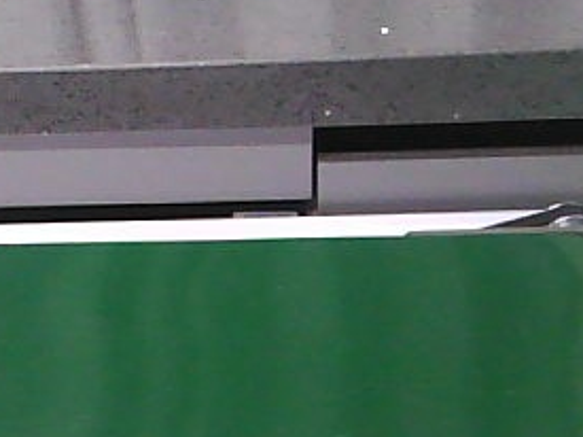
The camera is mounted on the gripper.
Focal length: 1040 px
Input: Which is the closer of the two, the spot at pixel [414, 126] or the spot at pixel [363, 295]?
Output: The spot at pixel [363, 295].
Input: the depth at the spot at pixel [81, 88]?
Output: Approximately 57.6 centimetres.
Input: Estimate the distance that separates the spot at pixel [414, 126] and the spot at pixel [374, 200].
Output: Approximately 4.8 centimetres.
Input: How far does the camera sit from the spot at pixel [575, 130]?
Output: Approximately 62.2 centimetres.
